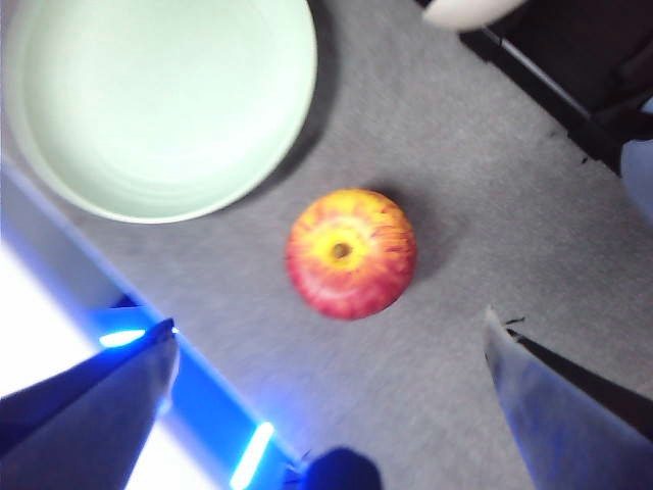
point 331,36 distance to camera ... 0.304 metres
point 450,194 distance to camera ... 0.291 metres
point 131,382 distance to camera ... 0.097 metres
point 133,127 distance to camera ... 0.315 metres
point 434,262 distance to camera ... 0.291 metres
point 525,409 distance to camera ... 0.104 metres
